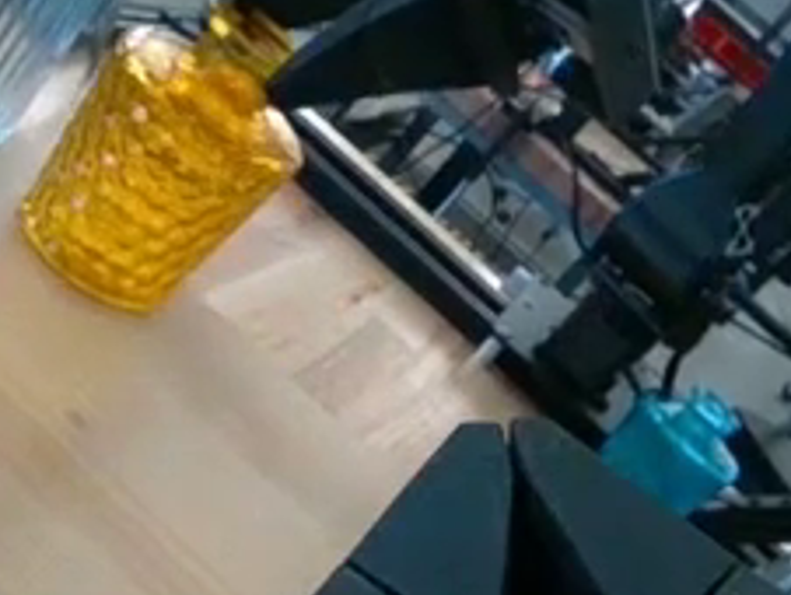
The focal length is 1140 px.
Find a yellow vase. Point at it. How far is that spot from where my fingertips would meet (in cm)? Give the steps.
Where the fingertips would meet: pixel (517, 477), depth ≈ 11.0 cm
Yellow vase: pixel (176, 152), depth ≈ 36.5 cm
Forward = object depth - fingertip depth = 36.5 - 11.0 = 25.5 cm
Right of the fingertips ≈ -8.6 cm
Down from the fingertips ≈ -6.0 cm
Total distance = sqrt(forward^2 + right^2 + down^2) = sqrt(25.5^2 + (-8.6)^2 + (-6.0)^2) = 27.6 cm
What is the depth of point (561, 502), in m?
0.085
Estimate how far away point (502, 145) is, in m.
1.887
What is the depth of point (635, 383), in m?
0.767
